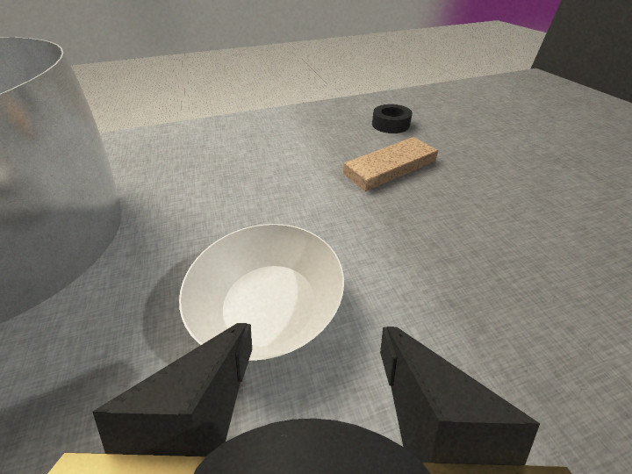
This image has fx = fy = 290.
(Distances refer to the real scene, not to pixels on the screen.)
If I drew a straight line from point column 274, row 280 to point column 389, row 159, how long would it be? 8 inches
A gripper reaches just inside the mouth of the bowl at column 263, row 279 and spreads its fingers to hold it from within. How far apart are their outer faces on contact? 4 inches
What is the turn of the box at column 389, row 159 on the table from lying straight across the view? 32°
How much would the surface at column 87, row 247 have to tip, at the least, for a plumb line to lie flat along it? 15°
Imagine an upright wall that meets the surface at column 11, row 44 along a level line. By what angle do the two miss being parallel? 3°
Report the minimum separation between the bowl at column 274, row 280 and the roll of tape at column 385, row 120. 10 inches
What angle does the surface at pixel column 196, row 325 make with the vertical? 31°
